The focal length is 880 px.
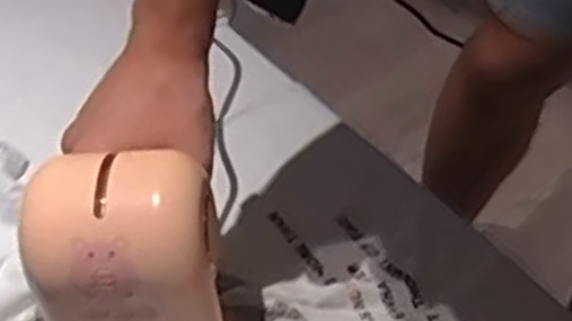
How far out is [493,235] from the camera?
4.489ft

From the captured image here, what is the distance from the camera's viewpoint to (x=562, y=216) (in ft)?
4.460

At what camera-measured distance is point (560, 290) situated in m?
1.296

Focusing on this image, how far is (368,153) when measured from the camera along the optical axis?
77.3 cm

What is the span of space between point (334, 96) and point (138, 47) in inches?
39.68

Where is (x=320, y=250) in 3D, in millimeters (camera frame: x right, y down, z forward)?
(28, 73, 708)

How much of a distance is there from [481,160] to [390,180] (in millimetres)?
247

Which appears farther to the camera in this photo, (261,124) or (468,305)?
(261,124)

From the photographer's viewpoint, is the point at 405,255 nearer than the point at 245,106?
Yes

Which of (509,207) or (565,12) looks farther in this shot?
(509,207)

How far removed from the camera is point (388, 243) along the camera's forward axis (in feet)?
2.380

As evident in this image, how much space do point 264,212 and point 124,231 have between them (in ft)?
1.033

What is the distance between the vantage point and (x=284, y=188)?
2.418 feet

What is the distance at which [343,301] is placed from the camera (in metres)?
0.667

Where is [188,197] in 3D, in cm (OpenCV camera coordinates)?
(-4.8, 1.9, 43.9)

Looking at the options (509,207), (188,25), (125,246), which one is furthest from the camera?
(509,207)

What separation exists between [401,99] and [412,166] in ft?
0.386

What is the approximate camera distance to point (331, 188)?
2.436ft

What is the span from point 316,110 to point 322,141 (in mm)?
40

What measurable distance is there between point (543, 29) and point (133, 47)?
39.3cm

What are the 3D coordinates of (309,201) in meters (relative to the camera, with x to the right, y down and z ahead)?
(0.020, 0.034, 0.734)

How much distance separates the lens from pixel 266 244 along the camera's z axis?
0.706 metres

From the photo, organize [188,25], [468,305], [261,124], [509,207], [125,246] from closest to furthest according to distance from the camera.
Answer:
1. [125,246]
2. [188,25]
3. [468,305]
4. [261,124]
5. [509,207]
